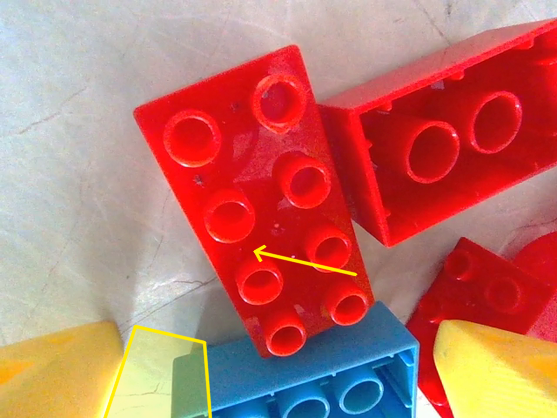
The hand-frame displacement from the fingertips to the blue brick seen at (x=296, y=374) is 0.005 m to the right, 0.001 m down and 0.010 m back.
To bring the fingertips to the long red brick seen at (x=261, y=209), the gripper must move 0.003 m to the left, 0.043 m up and 0.008 m back.
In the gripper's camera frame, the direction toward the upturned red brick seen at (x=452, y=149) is up.
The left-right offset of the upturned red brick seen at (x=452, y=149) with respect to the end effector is 0.037 m to the right.
